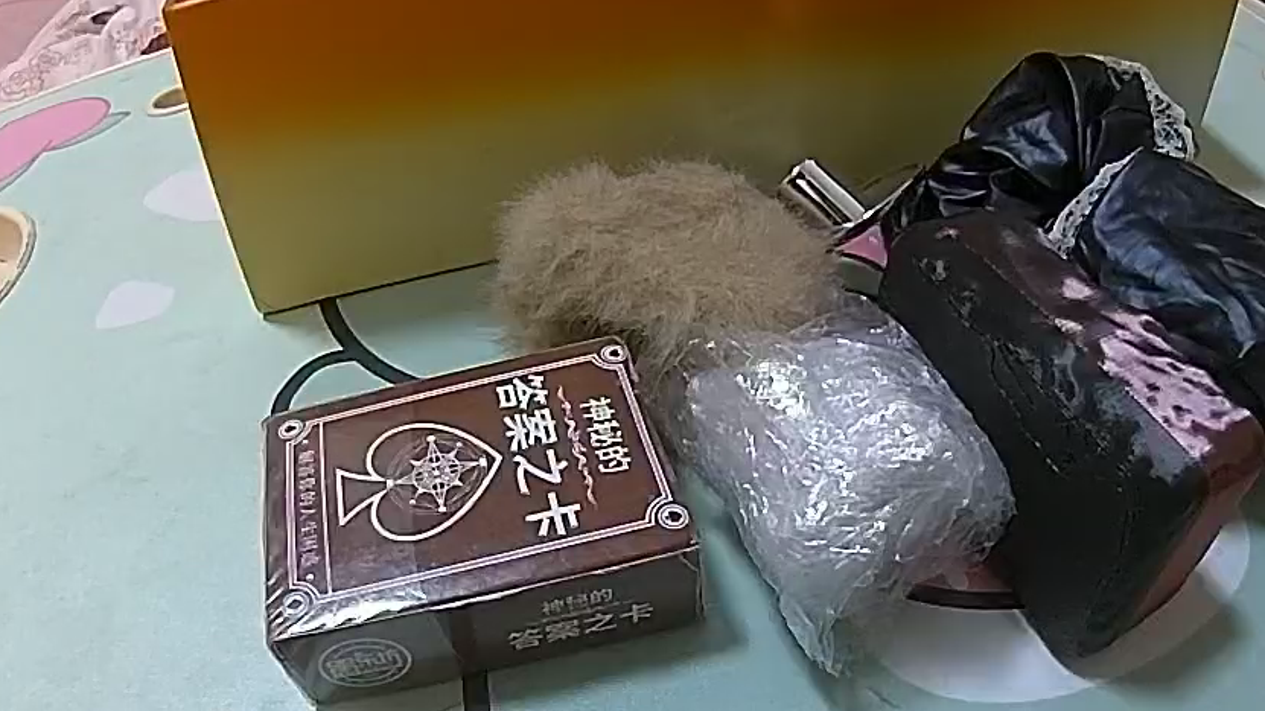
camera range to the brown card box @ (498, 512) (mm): 117
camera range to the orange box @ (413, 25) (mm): 139
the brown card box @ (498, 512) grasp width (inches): 2.1
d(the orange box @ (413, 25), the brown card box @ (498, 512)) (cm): 8.4
